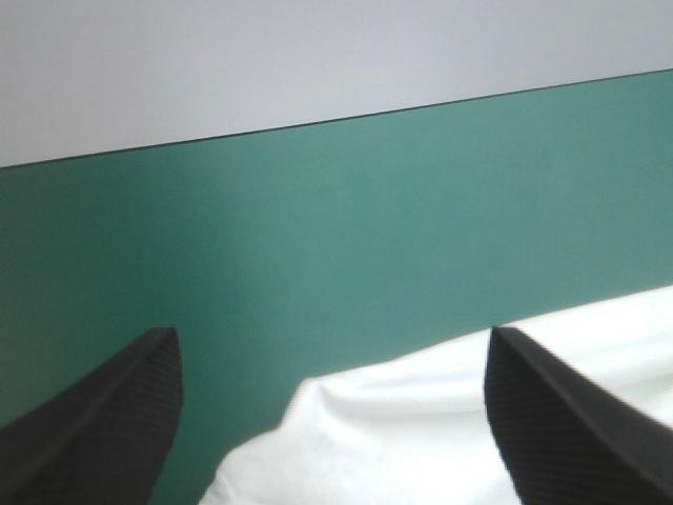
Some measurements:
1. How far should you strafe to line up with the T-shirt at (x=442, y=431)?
About 50 mm right.
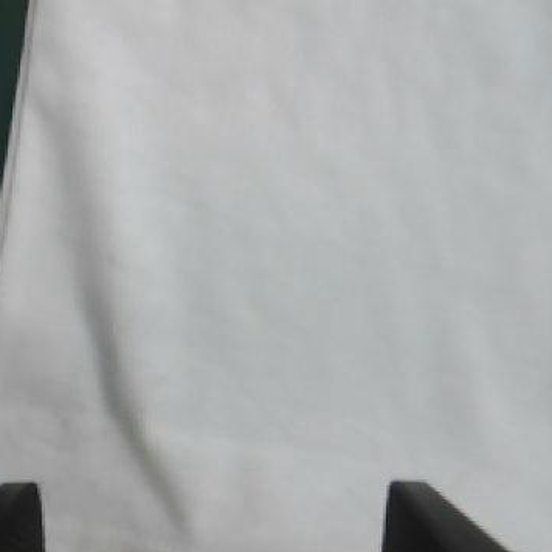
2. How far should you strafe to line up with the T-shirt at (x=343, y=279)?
About 35 mm right.
